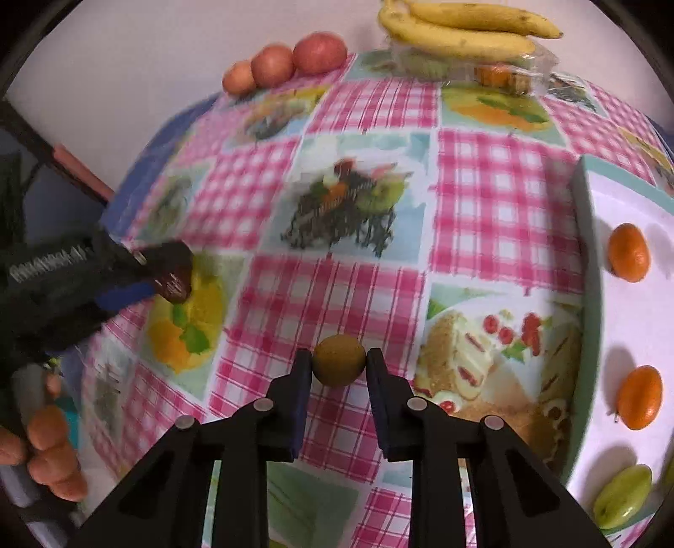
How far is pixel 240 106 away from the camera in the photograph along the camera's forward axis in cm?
31.1

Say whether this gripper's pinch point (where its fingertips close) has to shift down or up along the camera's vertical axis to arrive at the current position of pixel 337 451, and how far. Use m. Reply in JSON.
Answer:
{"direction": "down", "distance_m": 0.052}

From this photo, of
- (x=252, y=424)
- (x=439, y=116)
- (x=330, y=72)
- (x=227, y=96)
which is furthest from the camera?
(x=227, y=96)

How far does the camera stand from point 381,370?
0.335 ft

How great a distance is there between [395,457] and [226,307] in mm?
155

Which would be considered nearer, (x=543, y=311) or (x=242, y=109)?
(x=543, y=311)

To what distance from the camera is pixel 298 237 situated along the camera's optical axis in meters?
0.18

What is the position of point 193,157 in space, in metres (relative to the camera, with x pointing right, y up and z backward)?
(-0.200, 0.187, -0.291)

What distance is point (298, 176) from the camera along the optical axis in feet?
0.66

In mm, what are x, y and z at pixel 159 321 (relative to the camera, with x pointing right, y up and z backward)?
(-168, -30, -203)

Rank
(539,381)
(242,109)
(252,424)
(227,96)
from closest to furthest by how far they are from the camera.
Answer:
(252,424), (539,381), (242,109), (227,96)

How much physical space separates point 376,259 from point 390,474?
12.4 centimetres

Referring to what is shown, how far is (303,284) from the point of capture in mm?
164

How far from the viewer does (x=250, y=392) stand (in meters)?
0.15

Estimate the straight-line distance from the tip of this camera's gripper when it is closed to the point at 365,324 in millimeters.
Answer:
26

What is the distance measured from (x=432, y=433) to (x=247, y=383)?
125 mm

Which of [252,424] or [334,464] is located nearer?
[252,424]

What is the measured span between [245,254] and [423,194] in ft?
0.45

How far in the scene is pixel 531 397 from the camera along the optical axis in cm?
9.8

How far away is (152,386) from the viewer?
0.594ft

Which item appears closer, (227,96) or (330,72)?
(330,72)

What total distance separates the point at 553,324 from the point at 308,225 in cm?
17.2

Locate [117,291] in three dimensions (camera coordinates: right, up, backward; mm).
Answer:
(-125, -1, -109)

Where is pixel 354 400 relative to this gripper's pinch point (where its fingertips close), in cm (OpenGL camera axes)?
(0.9, -2.3, 0.0)

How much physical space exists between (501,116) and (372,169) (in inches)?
5.31

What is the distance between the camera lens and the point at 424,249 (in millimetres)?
145

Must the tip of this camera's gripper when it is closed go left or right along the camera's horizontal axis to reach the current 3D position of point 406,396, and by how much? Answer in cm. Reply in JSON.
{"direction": "right", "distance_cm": 2.5}
